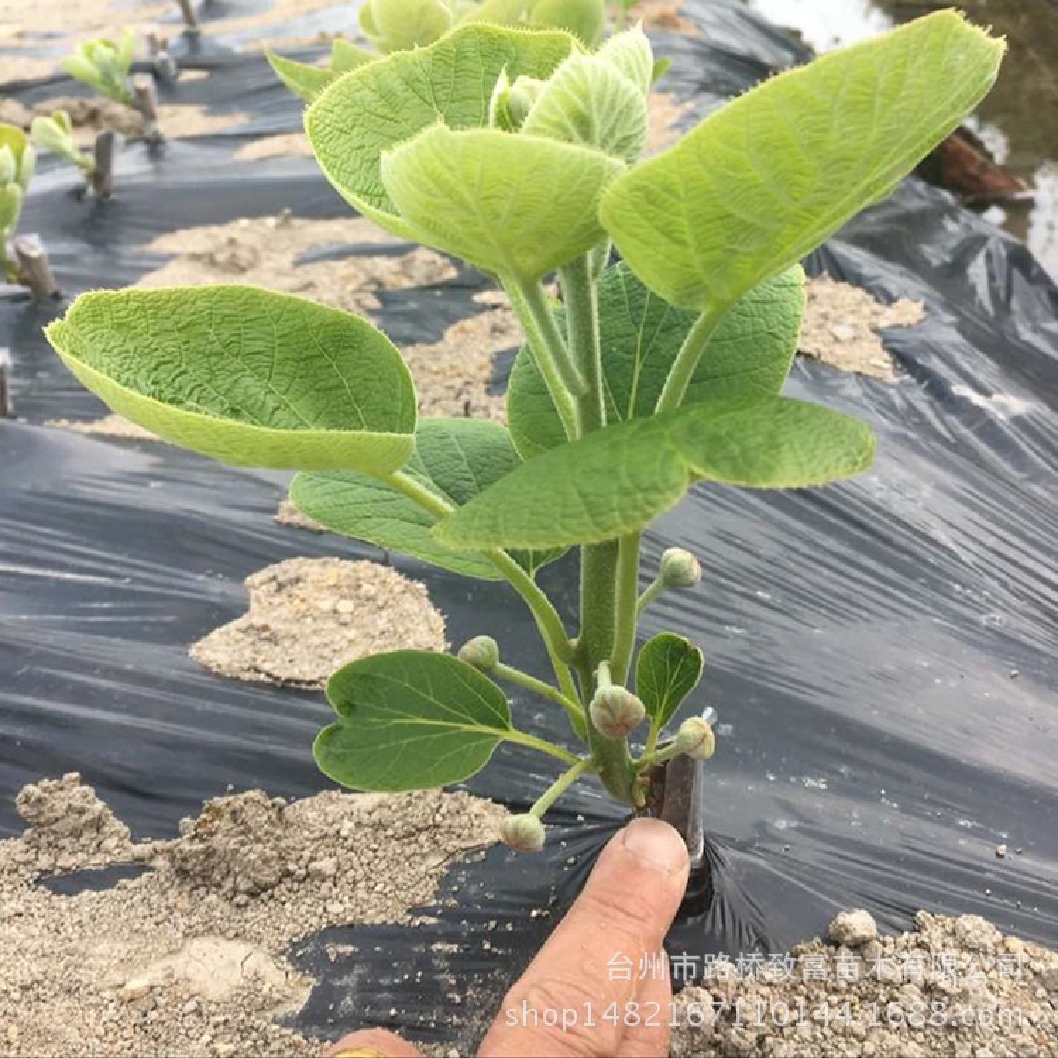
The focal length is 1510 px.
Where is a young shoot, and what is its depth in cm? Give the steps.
Position in the image: (577, 374)
Edges: (316, 755), (937, 14)
Size in pixels = √((937 − 316)² + (755 − 14)²) = 967 px
Actual size ≈ 19.3 cm
Depth = focal length × actual size ÷ size in pixels = 1510 × 19.3 ÷ 967 = 30.1 cm
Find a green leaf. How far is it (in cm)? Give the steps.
Position in the image: (659, 469)
Edges: (435, 532), (866, 426)
Size in pixels = √((866 − 435)² + (532 − 426)²) = 444 px
Actual size ≈ 8.0 cm
Depth = focal length × actual size ÷ size in pixels = 1510 × 8.0 ÷ 444 = 27.2 cm
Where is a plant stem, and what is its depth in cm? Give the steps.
Position in the image: (512, 577)
Edges: (399, 470), (574, 698)
Size in pixels = √((574 − 399)² + (698 − 470)²) = 287 px
Actual size ≈ 6.4 cm
Depth = focal length × actual size ÷ size in pixels = 1510 × 6.4 ÷ 287 = 33.7 cm
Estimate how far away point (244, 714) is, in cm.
46.3
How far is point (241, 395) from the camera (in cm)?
31.2
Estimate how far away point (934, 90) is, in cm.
26.1
